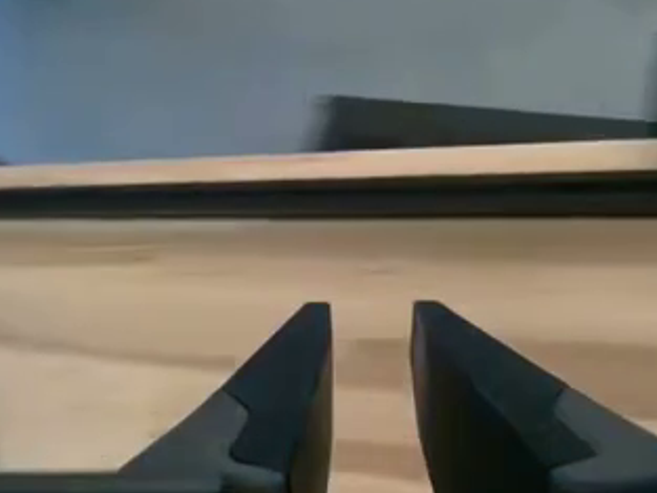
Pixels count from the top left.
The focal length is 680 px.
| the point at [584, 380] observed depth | 34.4 centimeters |
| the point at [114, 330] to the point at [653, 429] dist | 32.8 centimeters |
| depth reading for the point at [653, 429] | 32.6 centimeters |
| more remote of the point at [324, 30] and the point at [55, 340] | the point at [324, 30] |
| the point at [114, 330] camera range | 45.8 centimeters |
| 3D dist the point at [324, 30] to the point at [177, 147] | 41.1 centimeters |
